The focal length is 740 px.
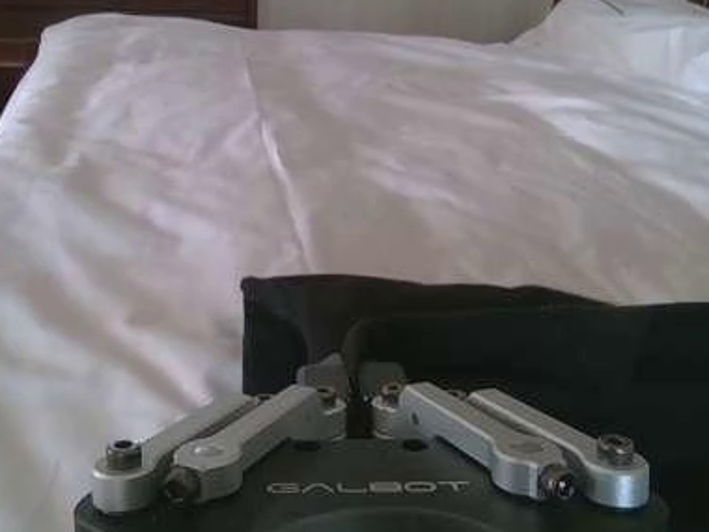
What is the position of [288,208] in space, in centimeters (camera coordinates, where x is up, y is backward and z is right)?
(4.6, -58.3, -5.3)

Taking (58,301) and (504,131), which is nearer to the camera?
(58,301)

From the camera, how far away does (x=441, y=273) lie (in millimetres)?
546

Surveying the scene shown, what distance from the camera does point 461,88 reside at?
1.092 m

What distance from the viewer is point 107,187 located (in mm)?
617

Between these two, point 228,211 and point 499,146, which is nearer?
point 228,211

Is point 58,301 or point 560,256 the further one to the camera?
point 560,256

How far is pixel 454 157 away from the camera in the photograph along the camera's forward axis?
0.772 metres

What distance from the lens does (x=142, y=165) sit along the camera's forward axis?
0.694m

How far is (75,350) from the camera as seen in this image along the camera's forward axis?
1.275 ft

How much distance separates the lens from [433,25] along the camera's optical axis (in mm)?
3625

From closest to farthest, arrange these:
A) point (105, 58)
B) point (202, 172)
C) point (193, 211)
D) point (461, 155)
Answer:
point (193, 211), point (202, 172), point (461, 155), point (105, 58)

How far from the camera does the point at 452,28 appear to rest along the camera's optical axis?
3653mm

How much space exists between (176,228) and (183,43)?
2.704ft

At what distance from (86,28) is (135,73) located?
415 millimetres

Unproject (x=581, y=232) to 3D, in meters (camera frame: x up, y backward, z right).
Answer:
(0.029, -0.633, 0.190)

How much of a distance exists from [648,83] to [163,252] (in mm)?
1014

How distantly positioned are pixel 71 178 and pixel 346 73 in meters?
0.567

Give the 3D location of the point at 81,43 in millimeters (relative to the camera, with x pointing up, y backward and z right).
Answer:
(388, -1233, -478)

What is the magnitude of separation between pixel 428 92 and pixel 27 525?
869mm

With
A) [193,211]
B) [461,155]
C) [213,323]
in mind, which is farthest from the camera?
[461,155]

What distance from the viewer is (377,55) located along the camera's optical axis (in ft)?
4.247

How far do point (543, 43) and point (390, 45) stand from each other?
48.2 cm
